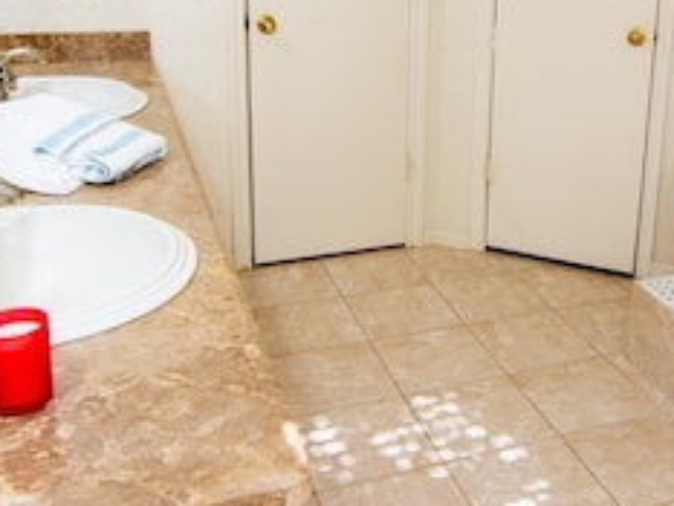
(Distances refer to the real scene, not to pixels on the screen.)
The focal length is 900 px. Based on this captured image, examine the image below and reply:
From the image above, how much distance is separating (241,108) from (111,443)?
2.19 metres

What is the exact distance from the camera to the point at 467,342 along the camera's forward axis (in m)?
2.88

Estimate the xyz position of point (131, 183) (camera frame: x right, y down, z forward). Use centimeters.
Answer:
(-40, -15, 188)

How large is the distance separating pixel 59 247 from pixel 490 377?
1432mm

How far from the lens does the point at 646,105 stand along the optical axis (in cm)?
299

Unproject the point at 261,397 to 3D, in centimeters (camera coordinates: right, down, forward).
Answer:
(-8, 17, 115)

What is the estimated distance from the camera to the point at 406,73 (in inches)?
129

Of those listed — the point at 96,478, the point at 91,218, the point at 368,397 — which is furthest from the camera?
the point at 368,397

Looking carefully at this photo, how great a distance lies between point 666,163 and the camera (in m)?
3.03

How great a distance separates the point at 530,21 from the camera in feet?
10.1

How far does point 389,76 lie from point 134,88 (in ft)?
3.21

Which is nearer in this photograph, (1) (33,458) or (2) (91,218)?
(1) (33,458)

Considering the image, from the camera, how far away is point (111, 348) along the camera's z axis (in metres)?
1.27

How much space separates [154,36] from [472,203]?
1.31m

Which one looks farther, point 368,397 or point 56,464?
point 368,397

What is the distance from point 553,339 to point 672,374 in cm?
46

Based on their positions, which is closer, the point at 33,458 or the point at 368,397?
the point at 33,458

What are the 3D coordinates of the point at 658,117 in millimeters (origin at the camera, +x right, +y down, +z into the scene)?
(1116, -465, 2979)

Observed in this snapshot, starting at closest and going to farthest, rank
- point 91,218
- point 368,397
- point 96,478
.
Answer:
point 96,478
point 91,218
point 368,397

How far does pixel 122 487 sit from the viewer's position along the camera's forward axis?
1011 mm

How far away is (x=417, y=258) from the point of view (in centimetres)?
345

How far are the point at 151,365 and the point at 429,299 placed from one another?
6.59 feet

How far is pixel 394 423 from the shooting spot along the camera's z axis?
2.50 metres
